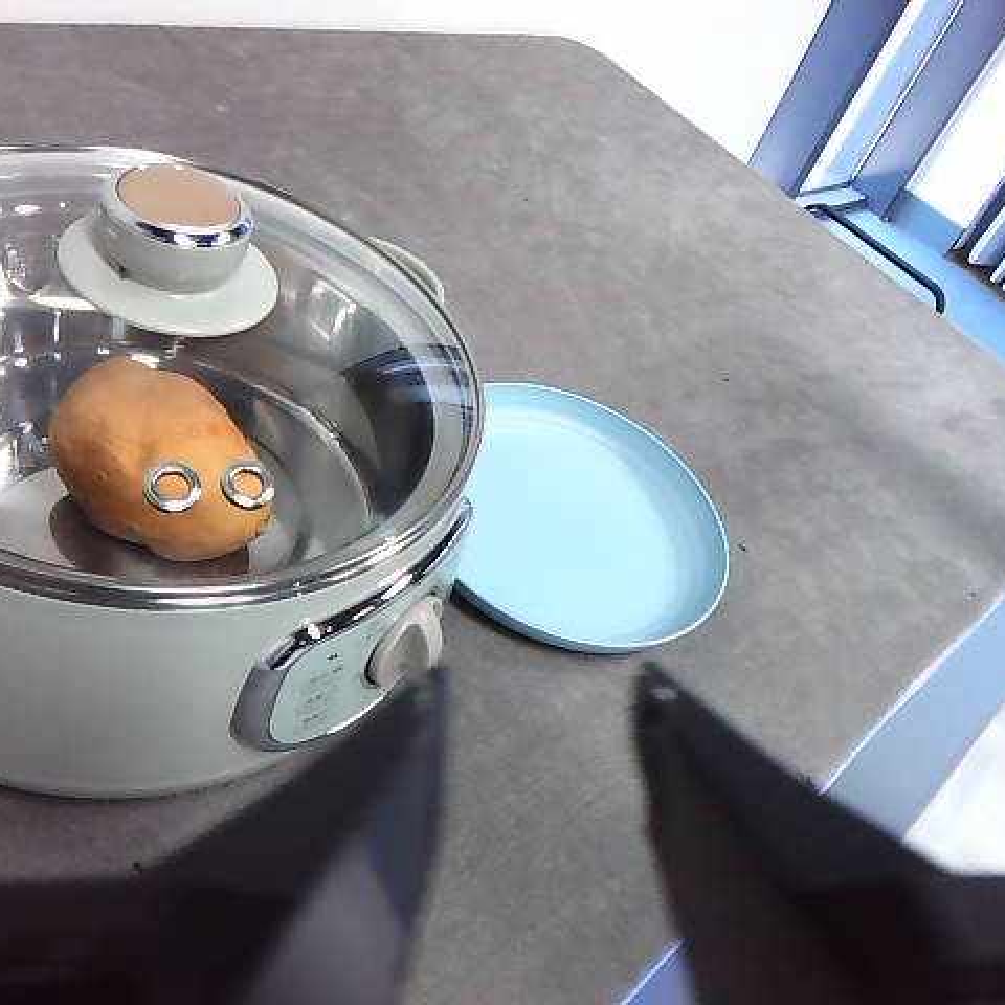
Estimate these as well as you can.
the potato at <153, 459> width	0.089 meters
